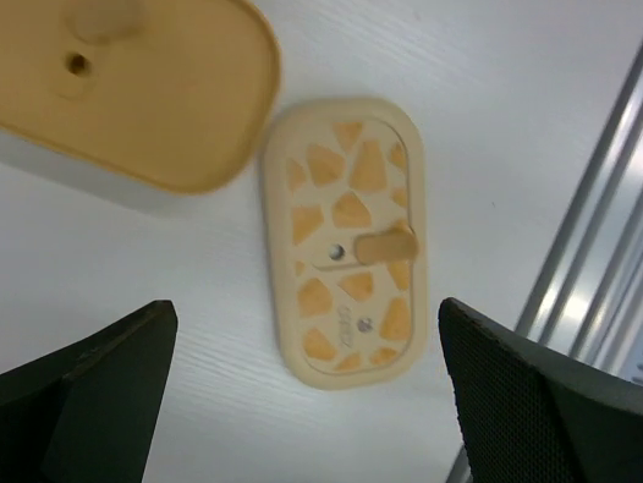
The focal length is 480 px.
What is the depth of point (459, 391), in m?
0.130
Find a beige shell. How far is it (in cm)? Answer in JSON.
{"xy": [344, 160], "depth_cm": 29.3}
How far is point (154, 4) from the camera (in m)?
0.225
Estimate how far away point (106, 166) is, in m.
0.235
